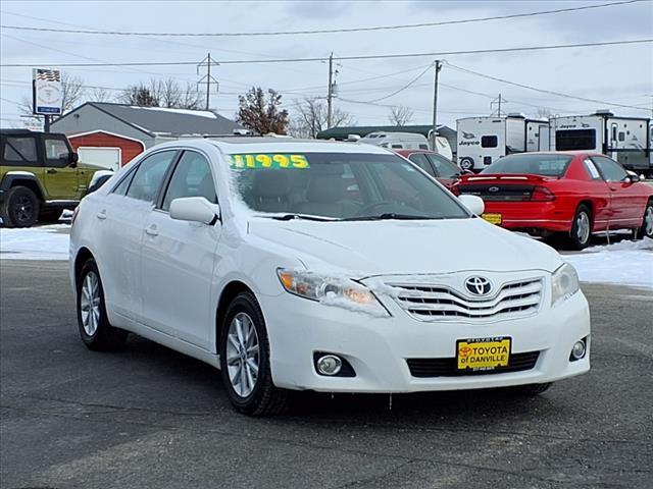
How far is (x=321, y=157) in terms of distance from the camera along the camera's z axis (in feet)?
22.3

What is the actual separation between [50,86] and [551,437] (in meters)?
44.8

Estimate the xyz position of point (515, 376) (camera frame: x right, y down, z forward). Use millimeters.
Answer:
(970, 677, 5375)

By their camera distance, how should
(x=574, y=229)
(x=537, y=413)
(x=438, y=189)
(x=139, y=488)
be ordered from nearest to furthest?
(x=139, y=488) < (x=537, y=413) < (x=438, y=189) < (x=574, y=229)

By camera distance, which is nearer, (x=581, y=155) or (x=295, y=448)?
(x=295, y=448)

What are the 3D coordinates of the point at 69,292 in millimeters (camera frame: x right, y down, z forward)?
(-2781, 525, 11367)

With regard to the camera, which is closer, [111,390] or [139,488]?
[139,488]

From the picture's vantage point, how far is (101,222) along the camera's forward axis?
25.7 feet

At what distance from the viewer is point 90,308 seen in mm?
8016

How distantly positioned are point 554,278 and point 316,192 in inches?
64.0

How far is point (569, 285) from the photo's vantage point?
5727 millimetres

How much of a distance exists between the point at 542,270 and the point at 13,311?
6.13 meters

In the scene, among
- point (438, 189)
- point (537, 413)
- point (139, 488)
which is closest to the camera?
point (139, 488)

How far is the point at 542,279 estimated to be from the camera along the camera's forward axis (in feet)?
18.1

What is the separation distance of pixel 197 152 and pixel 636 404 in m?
3.19

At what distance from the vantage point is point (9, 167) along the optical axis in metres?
23.0

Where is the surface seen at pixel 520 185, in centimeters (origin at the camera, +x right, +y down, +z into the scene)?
(271, -82, 1462)

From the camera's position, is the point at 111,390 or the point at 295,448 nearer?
the point at 295,448

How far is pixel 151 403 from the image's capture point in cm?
626

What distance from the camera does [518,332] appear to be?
5.30 meters

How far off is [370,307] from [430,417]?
35.1 inches

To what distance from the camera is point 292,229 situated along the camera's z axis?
5848mm

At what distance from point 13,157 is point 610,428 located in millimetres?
19838
